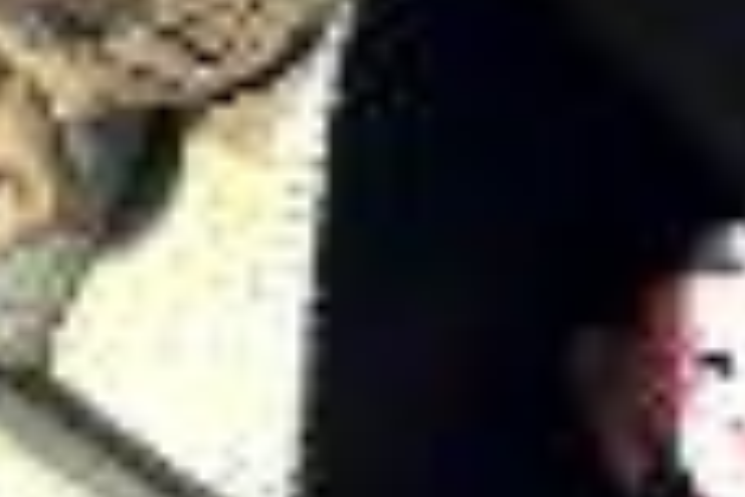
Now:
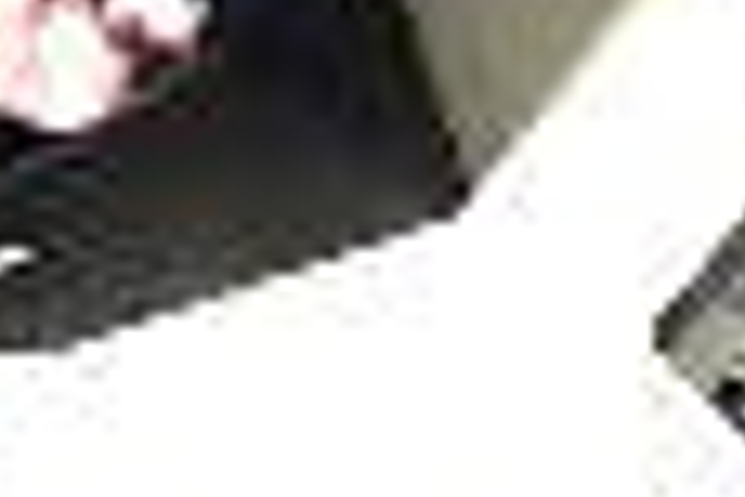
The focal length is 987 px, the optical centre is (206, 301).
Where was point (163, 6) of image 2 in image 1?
out of view
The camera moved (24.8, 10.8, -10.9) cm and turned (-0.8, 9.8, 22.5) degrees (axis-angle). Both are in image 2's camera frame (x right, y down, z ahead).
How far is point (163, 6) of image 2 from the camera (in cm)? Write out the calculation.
Same point in image 1: out of view, so can't triangulate
Estimated depth ≈ 48.1 cm
